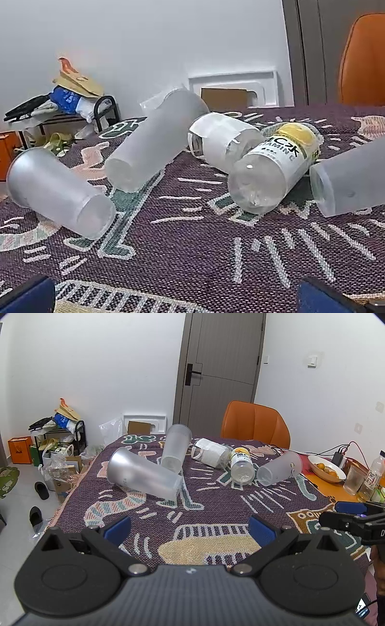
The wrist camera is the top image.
deeper object, the plastic bottle @ x=274, y=166 vs the white label @ x=223, y=135	the white label
estimated depth of the spot at x=328, y=183	13.8 inches
farther target (the spot at x=144, y=248, the spot at x=92, y=46)	the spot at x=92, y=46
the spot at x=136, y=19 distance from lens	75.9 inches
the spot at x=118, y=308 depth estimate	12.1 inches
camera-to-spot at x=222, y=232 distance	15.1 inches
the plastic bottle @ x=274, y=166–the white label @ x=223, y=135 distance	4.2 inches
est. distance the spot at x=40, y=68 to the spot at x=144, y=248	84.3 inches
